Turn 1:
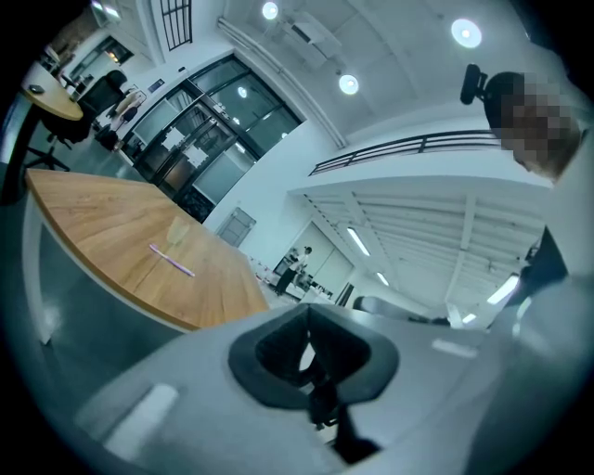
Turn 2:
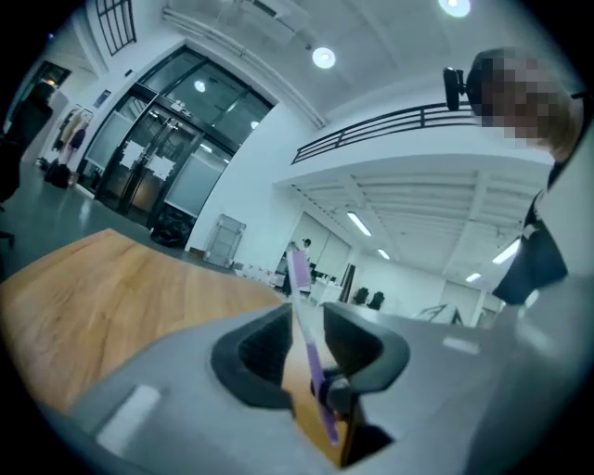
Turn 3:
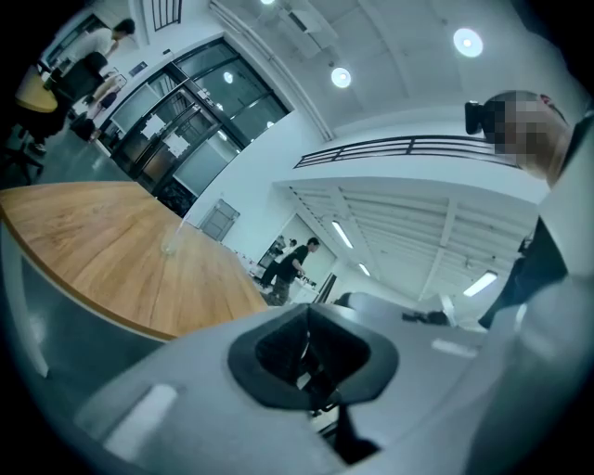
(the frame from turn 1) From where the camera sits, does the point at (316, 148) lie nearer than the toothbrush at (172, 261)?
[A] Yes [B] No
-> [B]
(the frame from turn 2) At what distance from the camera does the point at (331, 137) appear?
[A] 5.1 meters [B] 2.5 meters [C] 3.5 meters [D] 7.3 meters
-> [B]
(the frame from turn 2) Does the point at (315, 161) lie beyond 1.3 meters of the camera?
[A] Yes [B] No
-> [A]
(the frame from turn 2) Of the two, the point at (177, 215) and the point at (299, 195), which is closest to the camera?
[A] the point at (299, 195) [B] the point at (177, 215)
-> [B]
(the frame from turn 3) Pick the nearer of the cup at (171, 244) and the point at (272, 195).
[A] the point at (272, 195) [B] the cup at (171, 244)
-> [B]
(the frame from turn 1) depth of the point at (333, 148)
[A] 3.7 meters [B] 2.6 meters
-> [A]
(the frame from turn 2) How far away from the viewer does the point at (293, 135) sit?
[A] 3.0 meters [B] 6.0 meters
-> [A]
